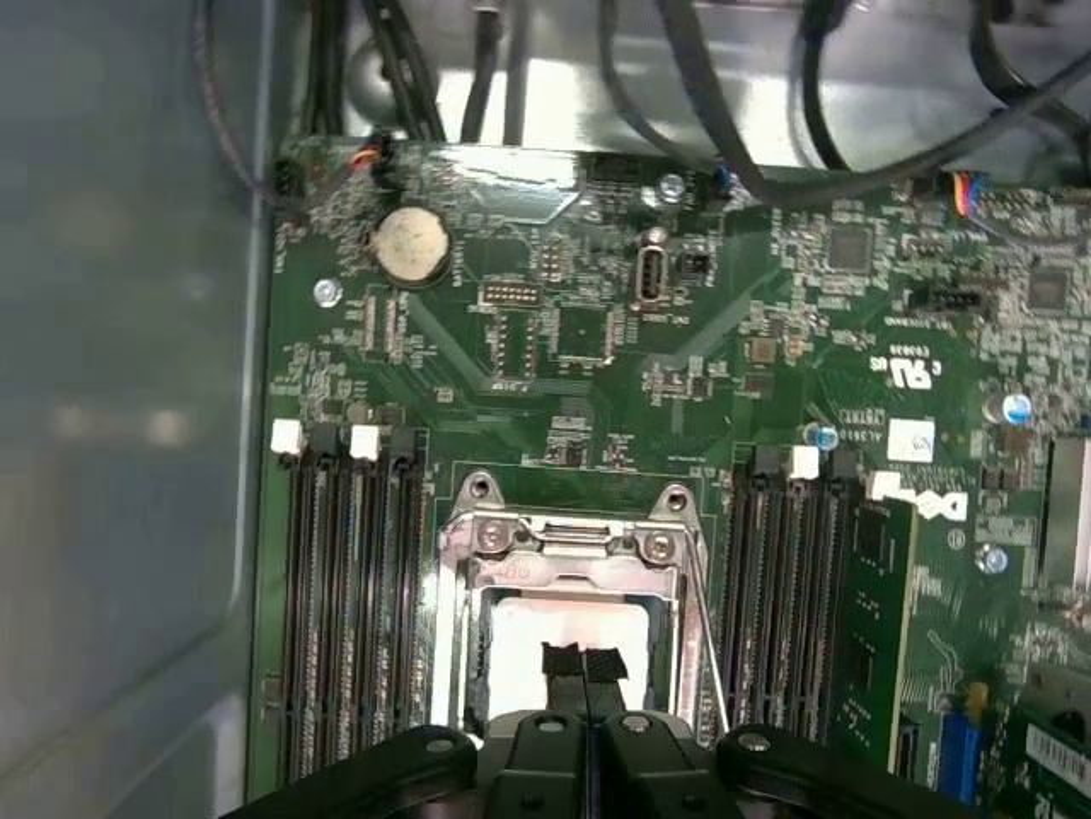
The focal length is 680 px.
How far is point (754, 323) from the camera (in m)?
0.194
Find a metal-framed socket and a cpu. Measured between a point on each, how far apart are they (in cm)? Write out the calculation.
Metal-framed socket: pixel (571, 543), depth ~ 19.0 cm
Cpu: pixel (520, 637), depth ~ 18.8 cm
Gap in the image plane ~ 3.0 cm
Depth gap = 19.0 - 18.8 = 0.2 cm
Straight-line distance = sqrt(gap in the image plane**2 + depth gap**2) = sqrt(3.0**2 + 0.2**2) = 3.0 cm
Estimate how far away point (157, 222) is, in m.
0.140
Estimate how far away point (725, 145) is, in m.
0.155
